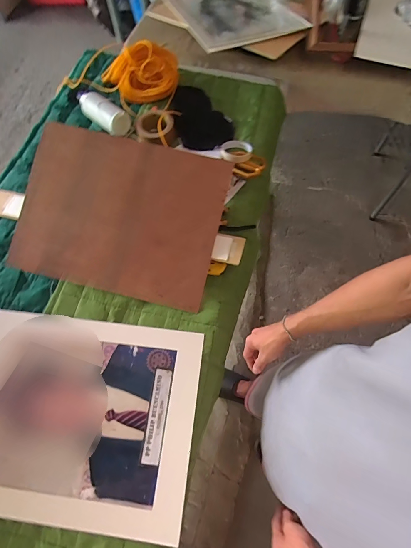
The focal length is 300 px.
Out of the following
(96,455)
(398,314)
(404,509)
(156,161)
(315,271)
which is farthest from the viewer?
(315,271)

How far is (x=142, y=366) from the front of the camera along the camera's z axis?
619mm

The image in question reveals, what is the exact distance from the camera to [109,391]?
23.70 inches

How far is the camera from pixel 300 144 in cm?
185.6

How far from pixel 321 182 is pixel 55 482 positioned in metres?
1.83

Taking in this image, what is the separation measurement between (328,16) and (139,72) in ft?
2.41

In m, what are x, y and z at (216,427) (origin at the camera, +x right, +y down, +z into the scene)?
(0.046, 0.618, 1.206)

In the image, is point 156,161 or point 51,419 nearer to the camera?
point 51,419

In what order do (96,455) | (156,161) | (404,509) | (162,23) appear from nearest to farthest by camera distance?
(404,509) → (96,455) → (156,161) → (162,23)

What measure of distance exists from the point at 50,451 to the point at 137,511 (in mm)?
196

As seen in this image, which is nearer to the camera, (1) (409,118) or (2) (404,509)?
(2) (404,509)

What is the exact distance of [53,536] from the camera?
51.1 cm

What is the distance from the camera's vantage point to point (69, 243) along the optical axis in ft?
2.23

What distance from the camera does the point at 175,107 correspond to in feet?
2.97

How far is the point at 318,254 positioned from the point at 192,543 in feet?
4.33

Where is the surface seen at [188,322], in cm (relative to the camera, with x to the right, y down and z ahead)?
(-3.8, 10.6, 65.9)

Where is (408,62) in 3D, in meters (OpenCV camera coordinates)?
(0.584, -0.608, 0.865)

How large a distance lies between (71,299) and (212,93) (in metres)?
0.76

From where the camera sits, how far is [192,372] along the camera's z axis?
60.8 centimetres

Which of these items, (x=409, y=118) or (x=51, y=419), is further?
(x=409, y=118)

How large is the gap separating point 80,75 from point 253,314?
3.733 ft

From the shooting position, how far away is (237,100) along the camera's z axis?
0.95 meters

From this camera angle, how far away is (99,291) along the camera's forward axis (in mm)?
686
